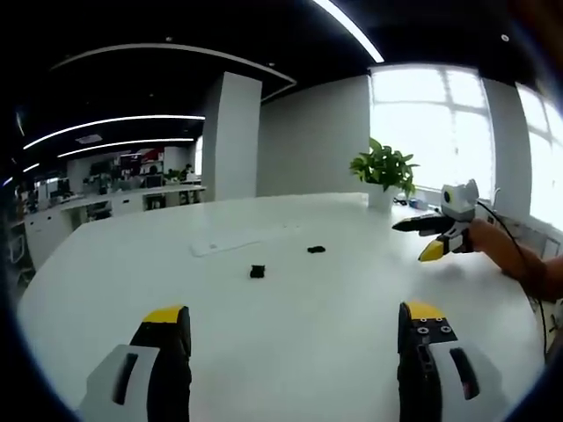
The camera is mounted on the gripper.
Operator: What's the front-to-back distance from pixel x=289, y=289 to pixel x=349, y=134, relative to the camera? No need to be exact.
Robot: 2075 millimetres
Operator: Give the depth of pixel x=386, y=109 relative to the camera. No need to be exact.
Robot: 1917 millimetres
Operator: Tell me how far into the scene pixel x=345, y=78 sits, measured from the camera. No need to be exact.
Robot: 2140 millimetres
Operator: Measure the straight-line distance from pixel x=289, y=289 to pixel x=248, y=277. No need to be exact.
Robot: 62 millimetres
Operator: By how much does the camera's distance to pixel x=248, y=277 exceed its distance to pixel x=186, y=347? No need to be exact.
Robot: 179 millimetres
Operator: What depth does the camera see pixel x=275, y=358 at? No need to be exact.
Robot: 121 millimetres
